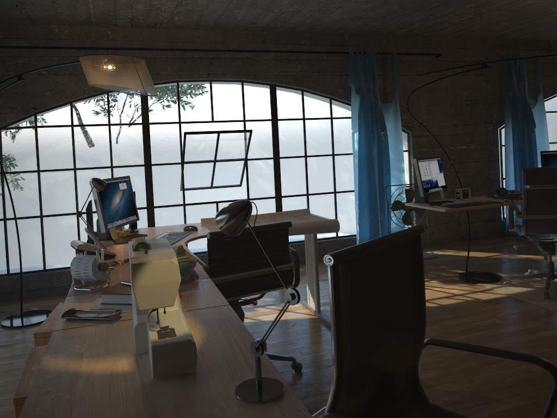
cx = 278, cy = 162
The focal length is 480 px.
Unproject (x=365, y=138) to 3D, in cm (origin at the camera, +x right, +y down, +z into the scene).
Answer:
(96, -26, 533)

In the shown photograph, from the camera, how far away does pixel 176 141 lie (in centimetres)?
1898

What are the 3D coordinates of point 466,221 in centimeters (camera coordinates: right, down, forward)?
(233, 74, 594)

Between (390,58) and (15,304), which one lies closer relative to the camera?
(15,304)

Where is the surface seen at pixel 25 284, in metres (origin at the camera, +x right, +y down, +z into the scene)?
(-2.33, 1.13, 4.42)

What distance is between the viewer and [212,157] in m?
17.9

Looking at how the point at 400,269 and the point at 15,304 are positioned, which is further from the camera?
the point at 15,304

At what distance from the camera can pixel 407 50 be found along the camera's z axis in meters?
5.66

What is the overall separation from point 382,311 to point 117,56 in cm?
223

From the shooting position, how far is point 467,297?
3.83 metres

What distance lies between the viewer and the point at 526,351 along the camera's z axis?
111 inches

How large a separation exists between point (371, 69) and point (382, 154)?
37.6 inches

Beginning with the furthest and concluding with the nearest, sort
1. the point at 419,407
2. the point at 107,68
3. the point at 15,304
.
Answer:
the point at 15,304 > the point at 107,68 > the point at 419,407

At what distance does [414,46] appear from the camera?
18.7ft

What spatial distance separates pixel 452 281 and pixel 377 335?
3441mm

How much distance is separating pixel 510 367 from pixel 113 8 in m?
3.88

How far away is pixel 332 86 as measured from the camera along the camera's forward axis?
17.6ft

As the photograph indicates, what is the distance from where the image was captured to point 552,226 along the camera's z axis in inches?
147

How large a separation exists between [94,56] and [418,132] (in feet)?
13.2

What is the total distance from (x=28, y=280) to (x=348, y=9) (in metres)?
3.88

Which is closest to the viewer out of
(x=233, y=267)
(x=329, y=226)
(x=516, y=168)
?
(x=233, y=267)

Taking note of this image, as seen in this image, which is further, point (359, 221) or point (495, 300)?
point (359, 221)

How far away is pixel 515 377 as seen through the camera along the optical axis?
2503 mm
